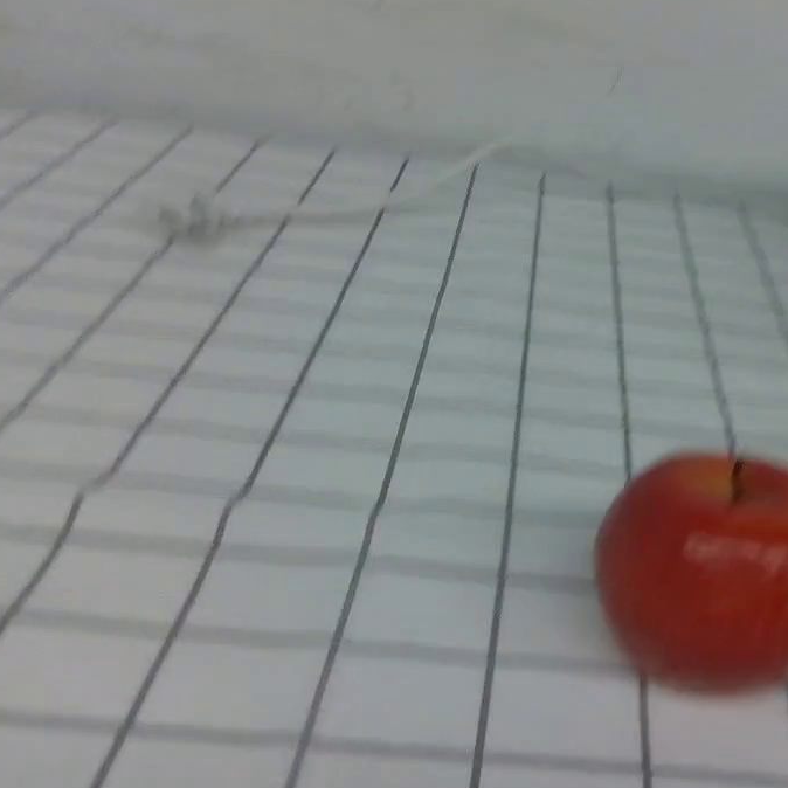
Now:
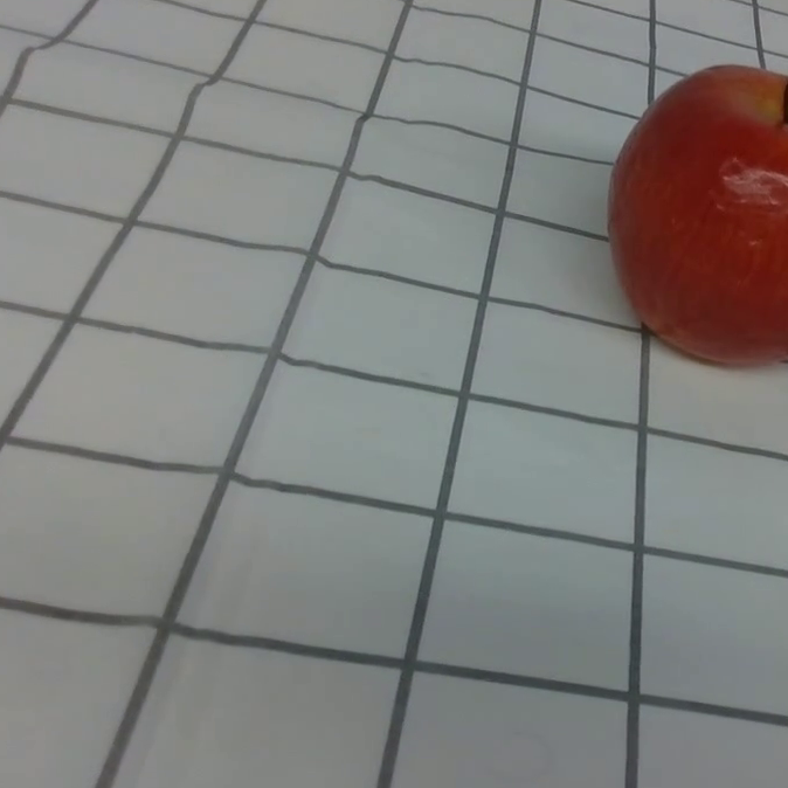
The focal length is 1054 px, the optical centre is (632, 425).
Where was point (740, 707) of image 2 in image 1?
out of view
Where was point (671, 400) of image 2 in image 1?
[672, 736]
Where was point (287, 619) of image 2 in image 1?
out of view
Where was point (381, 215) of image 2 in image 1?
[395, 597]
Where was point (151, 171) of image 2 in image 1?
[192, 585]
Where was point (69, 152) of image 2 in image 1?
[120, 578]
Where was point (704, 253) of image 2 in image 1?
[681, 605]
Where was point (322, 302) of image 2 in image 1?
[345, 687]
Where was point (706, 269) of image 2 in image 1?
[685, 619]
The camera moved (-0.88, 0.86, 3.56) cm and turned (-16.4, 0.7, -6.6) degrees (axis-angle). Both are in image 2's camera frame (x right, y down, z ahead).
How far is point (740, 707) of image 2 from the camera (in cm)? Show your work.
In image 1: out of view, so can't triangulate
Depth by eye ≈ 22.6 cm
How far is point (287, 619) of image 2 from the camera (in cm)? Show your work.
In image 1: out of view, so can't triangulate
Depth by eye ≈ 21.0 cm
